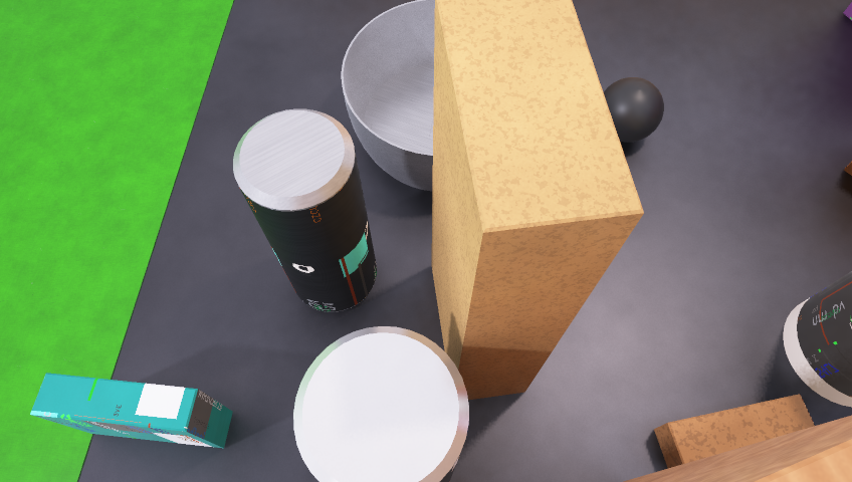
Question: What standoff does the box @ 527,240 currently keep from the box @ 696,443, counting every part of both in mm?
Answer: About 73 mm

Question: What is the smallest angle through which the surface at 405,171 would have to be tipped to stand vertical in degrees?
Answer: About 7 deg

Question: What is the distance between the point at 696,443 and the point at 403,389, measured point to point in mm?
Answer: About 179 mm

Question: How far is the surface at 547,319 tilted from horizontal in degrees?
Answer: About 90 deg

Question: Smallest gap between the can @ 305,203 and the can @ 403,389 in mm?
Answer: About 54 mm

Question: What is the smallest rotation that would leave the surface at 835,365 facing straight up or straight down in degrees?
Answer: About 90 deg

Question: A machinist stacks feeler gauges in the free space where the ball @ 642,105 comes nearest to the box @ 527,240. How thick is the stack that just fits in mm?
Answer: About 115 mm

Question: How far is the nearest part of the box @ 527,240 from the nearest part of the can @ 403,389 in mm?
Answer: About 8 mm

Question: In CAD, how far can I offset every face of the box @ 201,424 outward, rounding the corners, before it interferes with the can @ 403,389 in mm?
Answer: About 62 mm

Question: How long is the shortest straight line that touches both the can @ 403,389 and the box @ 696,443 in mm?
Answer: About 111 mm

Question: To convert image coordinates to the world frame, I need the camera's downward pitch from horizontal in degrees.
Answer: About 64 deg

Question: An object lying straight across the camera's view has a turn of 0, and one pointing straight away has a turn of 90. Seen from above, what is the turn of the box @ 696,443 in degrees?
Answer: About 11 deg

